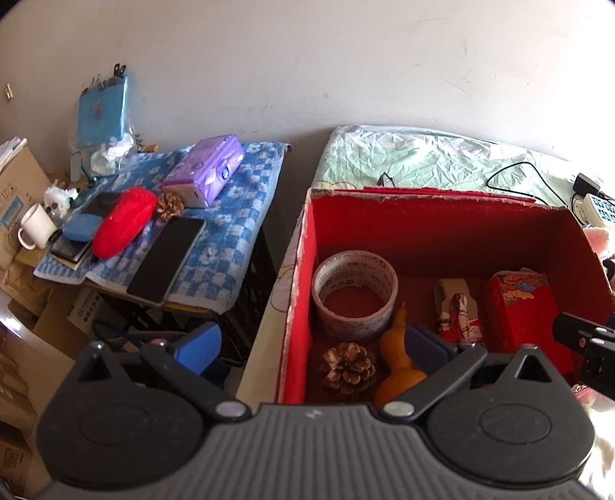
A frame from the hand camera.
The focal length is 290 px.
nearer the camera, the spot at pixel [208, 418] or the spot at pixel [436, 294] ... the spot at pixel [208, 418]
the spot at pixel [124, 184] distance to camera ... 59.5cm
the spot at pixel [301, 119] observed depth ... 62.9cm
